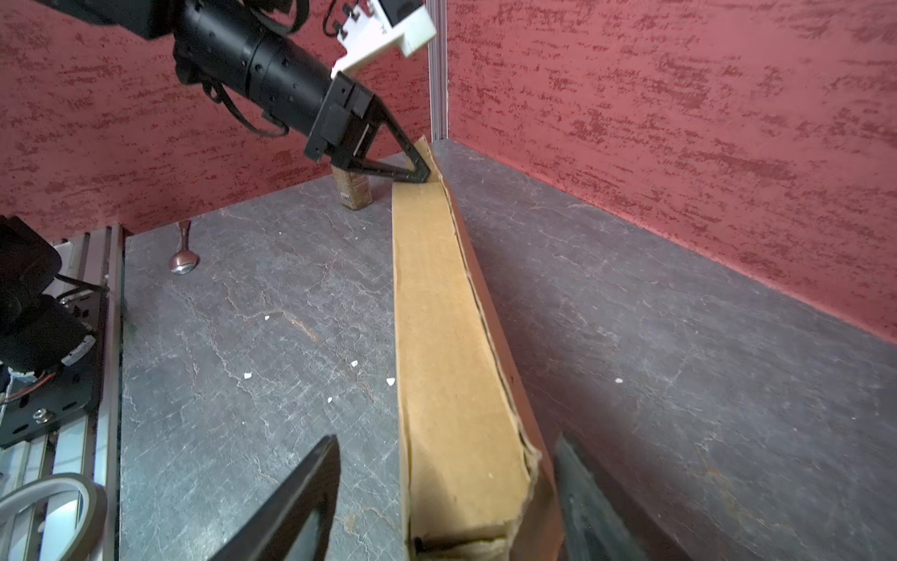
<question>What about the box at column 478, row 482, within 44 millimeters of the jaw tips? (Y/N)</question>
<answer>Y</answer>
